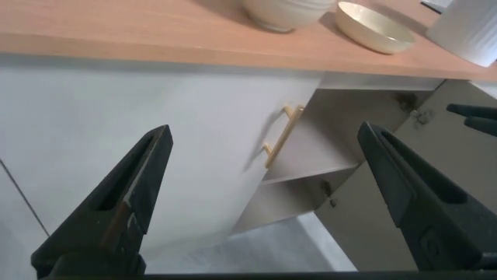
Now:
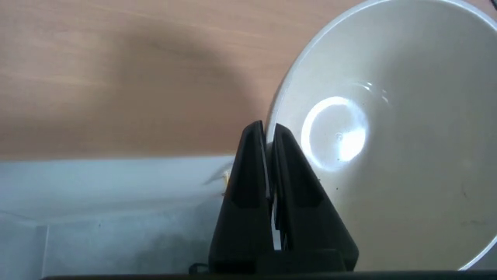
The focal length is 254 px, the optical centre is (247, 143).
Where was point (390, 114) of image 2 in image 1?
out of view
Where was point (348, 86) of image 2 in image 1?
out of view
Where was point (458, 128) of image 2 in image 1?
out of view
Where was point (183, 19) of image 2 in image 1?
out of view
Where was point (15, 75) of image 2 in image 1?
out of view
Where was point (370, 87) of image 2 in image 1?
out of view
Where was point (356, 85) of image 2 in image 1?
out of view
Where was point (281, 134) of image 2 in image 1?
on the gripper
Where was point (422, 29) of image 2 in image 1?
out of view
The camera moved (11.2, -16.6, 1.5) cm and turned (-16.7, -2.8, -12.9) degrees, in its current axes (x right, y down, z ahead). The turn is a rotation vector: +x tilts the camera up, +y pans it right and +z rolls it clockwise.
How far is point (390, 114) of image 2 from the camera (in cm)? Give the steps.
Match in image 1: out of view, so can't triangulate
Depth ≈ 17.3 cm
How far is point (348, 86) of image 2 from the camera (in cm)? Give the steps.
Match in image 1: out of view, so can't triangulate
Depth ≈ 16.7 cm
